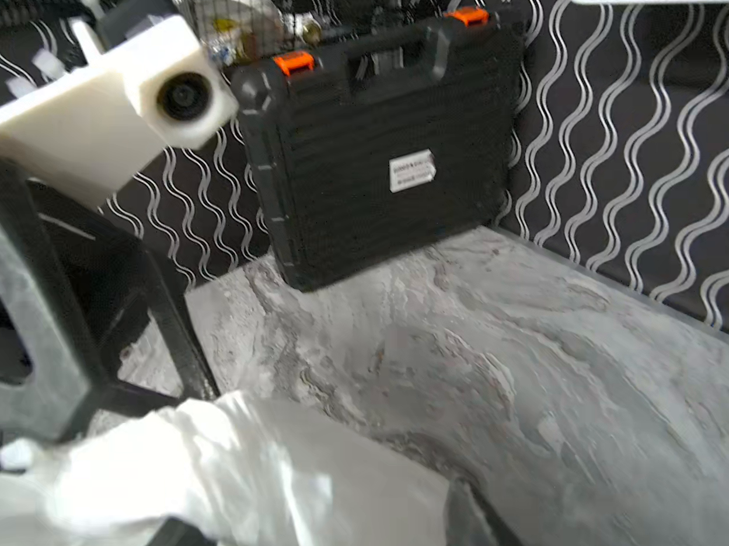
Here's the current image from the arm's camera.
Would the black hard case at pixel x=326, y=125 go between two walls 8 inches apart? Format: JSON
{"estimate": false}
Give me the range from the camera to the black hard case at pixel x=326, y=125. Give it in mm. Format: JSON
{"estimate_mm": 450}
